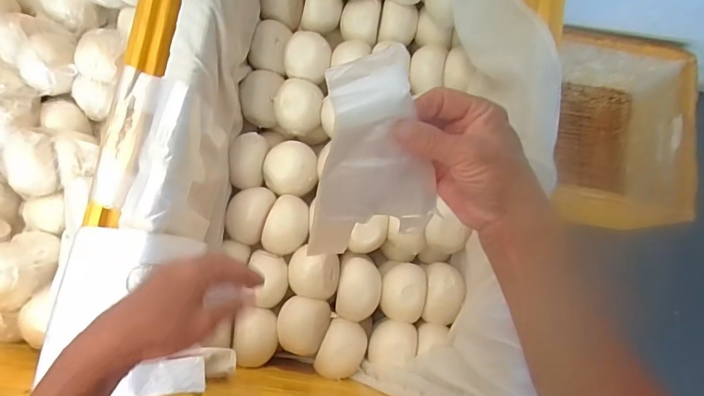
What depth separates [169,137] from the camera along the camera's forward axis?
0.50 meters

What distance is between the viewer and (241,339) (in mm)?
606

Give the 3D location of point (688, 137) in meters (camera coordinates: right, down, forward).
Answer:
(0.866, -0.157, 1.132)

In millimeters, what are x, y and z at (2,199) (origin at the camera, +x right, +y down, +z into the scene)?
(-516, 2, 649)

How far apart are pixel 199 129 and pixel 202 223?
126 mm

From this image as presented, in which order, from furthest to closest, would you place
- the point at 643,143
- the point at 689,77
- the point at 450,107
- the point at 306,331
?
the point at 643,143 > the point at 689,77 > the point at 306,331 > the point at 450,107

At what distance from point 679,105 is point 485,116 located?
1.16 meters

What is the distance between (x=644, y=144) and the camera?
1277 millimetres

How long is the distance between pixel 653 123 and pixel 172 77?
4.233 ft

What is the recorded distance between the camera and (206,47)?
0.54m

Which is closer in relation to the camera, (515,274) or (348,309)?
(515,274)

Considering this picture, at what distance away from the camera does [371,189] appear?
12.85 inches

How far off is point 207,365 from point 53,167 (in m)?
0.39

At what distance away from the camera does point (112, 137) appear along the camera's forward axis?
50.7 centimetres

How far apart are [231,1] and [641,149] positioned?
1.23 meters

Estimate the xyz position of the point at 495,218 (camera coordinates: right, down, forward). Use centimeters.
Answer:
(9.9, 1.4, 30.4)

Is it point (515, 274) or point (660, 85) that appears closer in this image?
point (515, 274)

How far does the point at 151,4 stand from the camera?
0.54 meters

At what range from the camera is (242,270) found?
371 mm

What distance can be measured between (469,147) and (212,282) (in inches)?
8.48

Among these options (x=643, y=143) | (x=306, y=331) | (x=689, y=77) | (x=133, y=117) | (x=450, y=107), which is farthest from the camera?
(x=643, y=143)

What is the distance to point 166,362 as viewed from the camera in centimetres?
46.7

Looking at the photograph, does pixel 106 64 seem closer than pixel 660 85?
Yes
